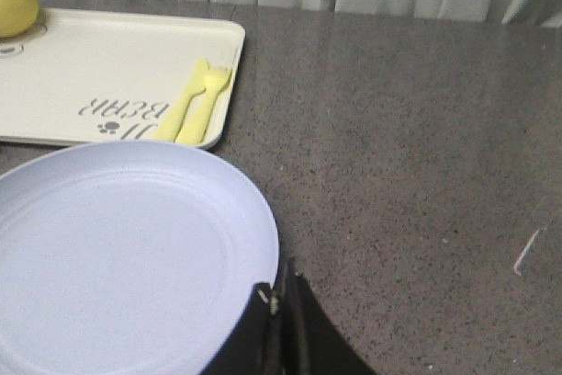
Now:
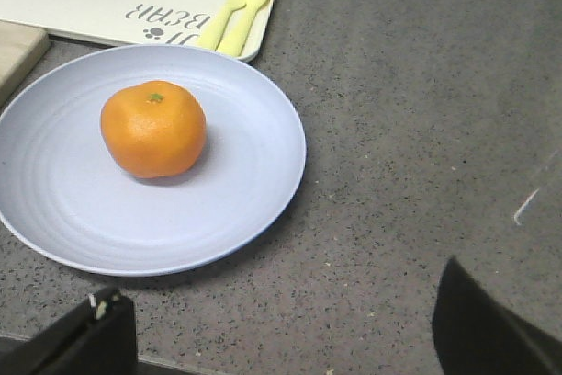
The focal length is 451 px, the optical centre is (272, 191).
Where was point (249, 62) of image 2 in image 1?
[211, 147]
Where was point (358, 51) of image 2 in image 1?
[326, 124]
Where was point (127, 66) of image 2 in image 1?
[77, 167]
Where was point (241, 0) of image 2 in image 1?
[200, 85]
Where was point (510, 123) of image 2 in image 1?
[496, 183]
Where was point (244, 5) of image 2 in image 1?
[204, 90]
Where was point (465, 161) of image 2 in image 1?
[455, 230]
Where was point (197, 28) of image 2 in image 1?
[156, 117]
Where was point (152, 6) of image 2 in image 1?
[107, 100]
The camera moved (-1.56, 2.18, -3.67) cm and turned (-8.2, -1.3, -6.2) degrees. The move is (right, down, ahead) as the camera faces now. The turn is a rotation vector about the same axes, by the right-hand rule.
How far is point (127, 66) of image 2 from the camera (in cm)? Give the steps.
Match in image 1: (77, 167)
Lens distortion: small
With the camera's turn undone = (77, 167) rotated by (8.2, 1.3, 6.2) degrees = (92, 81)
Parallax in x = 92 - 127 = -35 px
Pixels from centre = 92 - 272 = -180 px
Depth = (focal length · move right - pixels from centre · move ahead) / parallax = (451 · (-1.56) - (-180) · (-3.67)) / (-35) = (-703.56 - 660.6) / (-35) = -1364.16 / (-35) = 39.0 cm
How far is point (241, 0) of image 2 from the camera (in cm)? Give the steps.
Match in image 1: (200, 85)
Lens distortion: small
With the camera's turn undone = (200, 85) rotated by (8.2, 1.3, 6.2) degrees = (223, 8)
Parallax in x = 223 - 241 = -18 px
Pixels from centre = 223 - 272 = -49 px
Depth = (focal length · move right - pixels from centre · move ahead) / parallax = (451 · (-1.56) - (-49) · (-3.67)) / (-18) = (-703.56 - 179.83) / (-18) = -883.39 / (-18) = 49.1 cm
